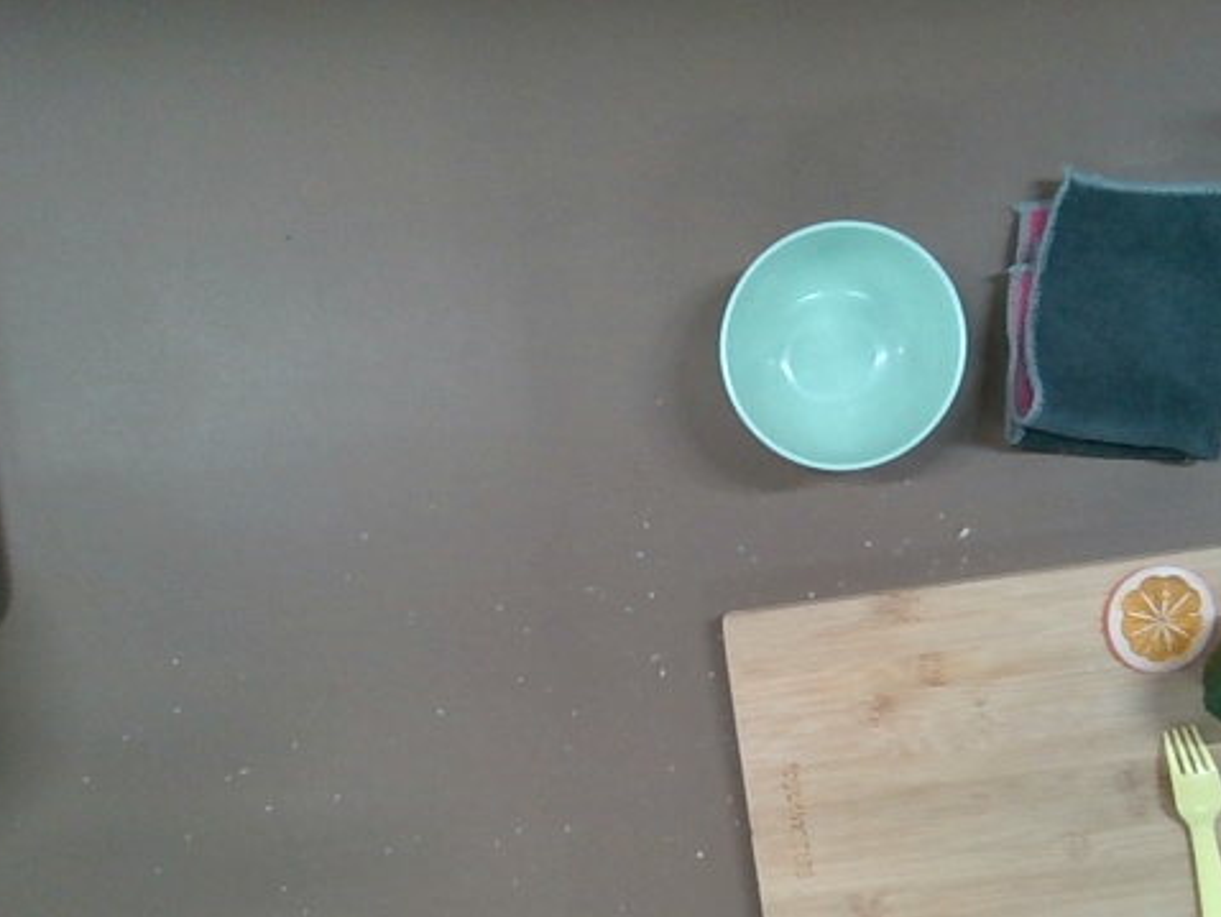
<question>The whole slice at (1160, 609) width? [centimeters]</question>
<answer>6cm</answer>
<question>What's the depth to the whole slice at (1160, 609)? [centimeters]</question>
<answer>53cm</answer>
